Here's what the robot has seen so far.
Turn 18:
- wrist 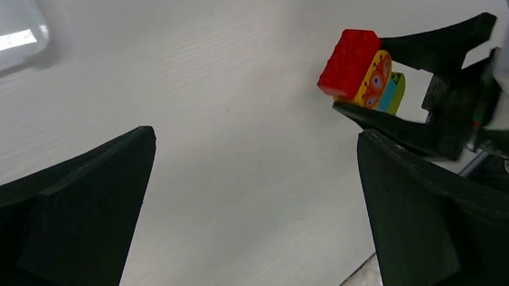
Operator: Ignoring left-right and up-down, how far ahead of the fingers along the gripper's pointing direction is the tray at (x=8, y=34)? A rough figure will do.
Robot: 14 cm
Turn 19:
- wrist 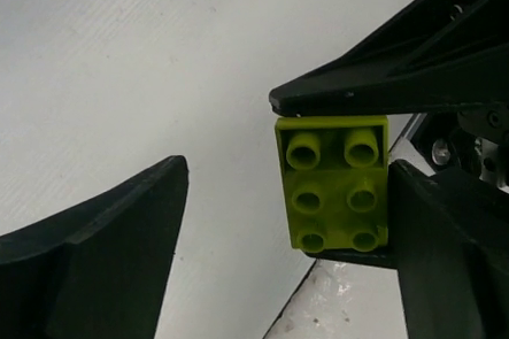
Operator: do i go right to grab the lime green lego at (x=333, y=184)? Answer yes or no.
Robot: yes
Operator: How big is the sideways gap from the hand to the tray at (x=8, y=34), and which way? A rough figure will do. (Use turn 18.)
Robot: left by 21 cm
